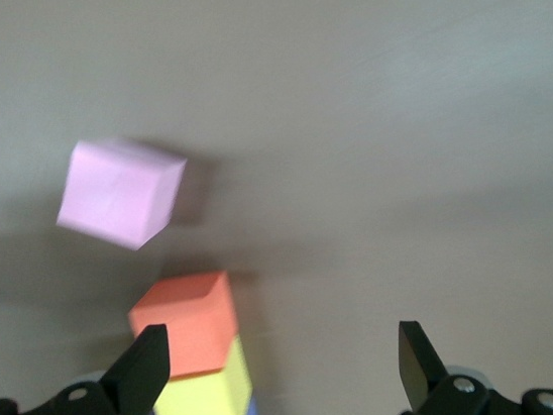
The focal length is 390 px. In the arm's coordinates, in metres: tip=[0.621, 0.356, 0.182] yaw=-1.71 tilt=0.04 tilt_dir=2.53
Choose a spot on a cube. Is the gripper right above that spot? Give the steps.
Cube: at (212, 400)
Where the gripper would land: (299, 223)
Gap right in the picture ≈ -0.069 m
Gap up in the picture ≈ -0.128 m
Picture right, in the arm's axes = (cos(yaw), sin(yaw)) = (cos(-1.71), sin(-1.71)) = (-0.139, -0.990)
Picture up, in the arm's axes = (-sin(yaw), cos(yaw)) = (0.990, -0.139)
Move = gap right × picture right + gap up × picture up = -0.069 × (-0.139, -0.990) + (-0.128) × (0.990, -0.139) = (-0.117, 0.086) m
Goal = tip + move = (0.621, 0.356) + (-0.117, 0.086) = (0.504, 0.442) m
Length of the move = √((-0.117)² + 0.086²) = 0.145 m
Lined up (within 0.02 m)? 0.145 ≥ 0.02, so no
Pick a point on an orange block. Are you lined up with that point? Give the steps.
Orange block: at (194, 304)
Where the gripper would land: (299, 223)
Gap right in the picture ≈ -0.079 m
Gap up in the picture ≈ -0.048 m
Picture right, in the arm's axes = (cos(yaw), sin(yaw)) = (cos(-1.71), sin(-1.71)) = (-0.139, -0.990)
Picture up, in the arm's axes = (-sin(yaw), cos(yaw)) = (0.990, -0.139)
Move = gap right × picture right + gap up × picture up = -0.079 × (-0.139, -0.990) + (-0.048) × (0.990, -0.139) = (-0.037, 0.085) m
Goal = tip + move = (0.621, 0.356) + (-0.037, 0.085) = (0.584, 0.441) m
Length of the move = √((-0.037)² + 0.085²) = 0.093 m
Lined up (within 0.02 m)? 0.093 ≥ 0.02, so no
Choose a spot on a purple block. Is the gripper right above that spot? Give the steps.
Purple block: at (122, 183)
Where the gripper would land: (299, 223)
Gap right in the picture ≈ -0.123 m
Gap up in the picture ≈ 0.046 m
Picture right, in the arm's axes = (cos(yaw), sin(yaw)) = (cos(-1.71), sin(-1.71)) = (-0.139, -0.990)
Picture up, in the arm's axes = (-sin(yaw), cos(yaw)) = (0.990, -0.139)
Move = gap right × picture right + gap up × picture up = -0.123 × (-0.139, -0.990) + 0.046 × (0.990, -0.139) = (0.063, 0.115) m
Goal = tip + move = (0.621, 0.356) + (0.063, 0.115) = (0.684, 0.471) m
Length of the move = √(0.063² + 0.115²) = 0.131 m
Lined up (within 0.02 m)? 0.131 ≥ 0.02, so no
